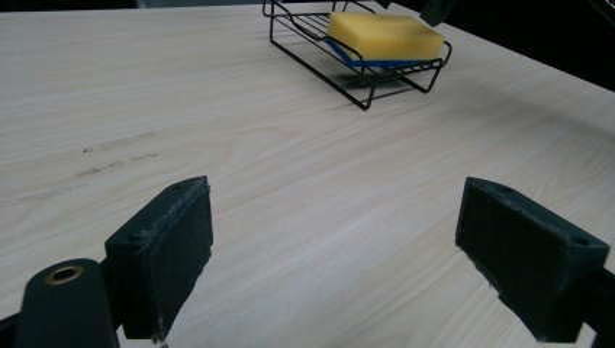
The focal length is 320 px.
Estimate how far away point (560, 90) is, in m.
0.459
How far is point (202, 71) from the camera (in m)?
0.344
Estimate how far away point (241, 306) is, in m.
0.163
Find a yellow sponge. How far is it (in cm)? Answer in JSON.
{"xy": [388, 36], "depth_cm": 31.6}
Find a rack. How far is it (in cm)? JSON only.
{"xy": [298, 26], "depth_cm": 40.3}
